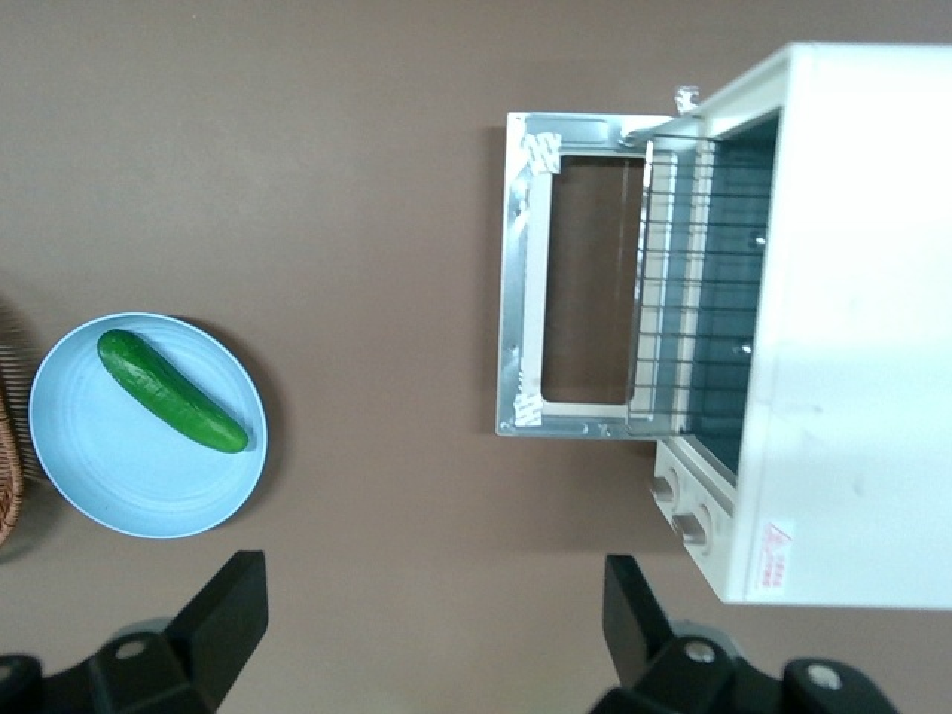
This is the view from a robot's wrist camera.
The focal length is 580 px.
the cucumber length estimate: 16 centimetres
the cucumber physical width: 4 centimetres
Distance (the cucumber at x=171, y=391, the blue plate at x=89, y=463): 14 centimetres
